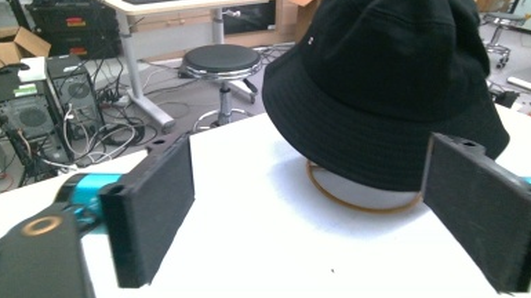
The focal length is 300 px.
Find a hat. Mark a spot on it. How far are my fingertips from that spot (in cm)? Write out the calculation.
Where the fingertips would meet: at (306, 150), depth ~ 11.2 cm
Hat: at (388, 72), depth ~ 26.4 cm
Forward = object depth - fingertip depth = 26.4 - 11.2 = 15.2 cm
Right of the fingertips ~ 8.7 cm
Down from the fingertips ~ -6.0 cm
Total distance = sqrt(forward**2 + right**2 + down**2) = sqrt(15.2**2 + 8.7**2 + (-6.0)**2) = 18.5 cm
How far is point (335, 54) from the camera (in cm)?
28.4
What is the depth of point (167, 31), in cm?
172.1
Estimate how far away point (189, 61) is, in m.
1.15
